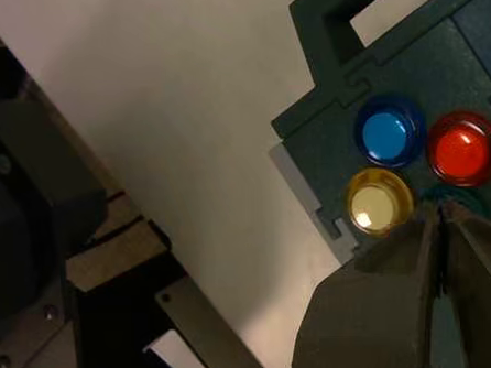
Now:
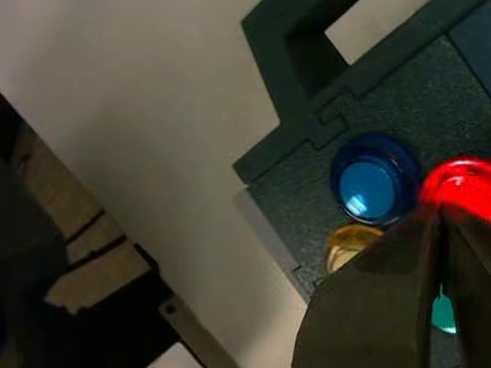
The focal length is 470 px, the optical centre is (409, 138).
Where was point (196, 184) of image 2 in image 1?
[214, 163]
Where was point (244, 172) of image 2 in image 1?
[281, 128]
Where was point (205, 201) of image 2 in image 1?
[221, 178]
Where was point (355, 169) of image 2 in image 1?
[374, 122]
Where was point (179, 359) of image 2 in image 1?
[174, 344]
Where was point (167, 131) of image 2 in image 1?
[191, 115]
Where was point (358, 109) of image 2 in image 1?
[379, 74]
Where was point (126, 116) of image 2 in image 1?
[153, 101]
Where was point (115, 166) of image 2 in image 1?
[137, 148]
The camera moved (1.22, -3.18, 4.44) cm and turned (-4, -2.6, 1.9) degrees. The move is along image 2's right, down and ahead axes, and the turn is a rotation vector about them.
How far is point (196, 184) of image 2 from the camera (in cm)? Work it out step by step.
Same point in image 1: (214, 163)
Lens distortion: small
Without the rotation = (214, 163) rotated by (4, 2.6, -1.9) degrees = (239, 136)
Parallax in y = 136 - 184 = -48 px
Pixels from centre = 136 - 138 = -2 px
Depth = (focal length * move down - pixels from centre * move ahead) / parallax = (470 * (-3.18) - (-2) * 4.44) / (-48) = (-1494.6 - (-8.88)) / (-48) = -1485.72 / (-48) = 31.0 cm
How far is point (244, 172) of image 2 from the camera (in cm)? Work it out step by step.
Same point in image 1: (281, 128)
Lens distortion: small
Without the rotation = (281, 128) rotated by (4, 2.6, -1.9) degrees = (302, 99)
Parallax in y = 99 - 172 = -73 px
Pixels from centre = 99 - 138 = -39 px
Depth = (focal length * move down - pixels from centre * move ahead) / parallax = (470 * (-3.18) - (-39) * 4.44) / (-73) = (-1494.6 - (-173.16)) / (-73) = -1321.44 / (-73) = 18.1 cm
